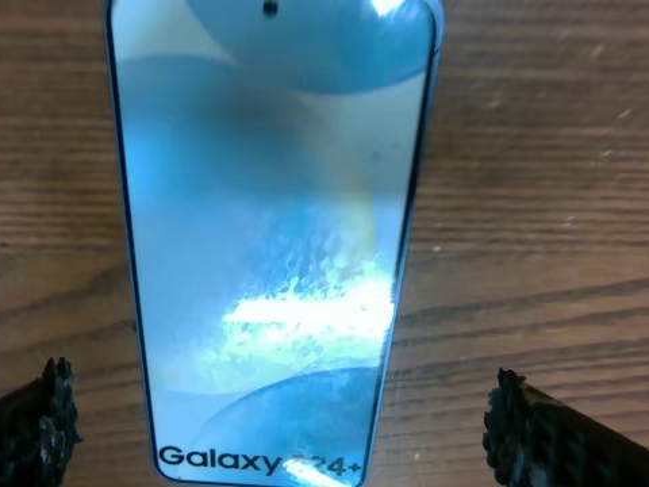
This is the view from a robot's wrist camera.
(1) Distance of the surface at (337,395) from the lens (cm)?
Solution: Approximately 13.8 centimetres.
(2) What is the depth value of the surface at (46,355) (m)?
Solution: Around 0.139 metres.
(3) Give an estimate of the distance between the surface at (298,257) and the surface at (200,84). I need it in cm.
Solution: Close to 4.9 centimetres.
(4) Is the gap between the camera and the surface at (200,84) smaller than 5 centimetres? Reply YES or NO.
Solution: NO
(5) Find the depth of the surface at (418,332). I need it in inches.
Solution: Looks like 5.6 inches.
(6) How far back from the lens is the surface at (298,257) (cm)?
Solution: About 11.8 centimetres.
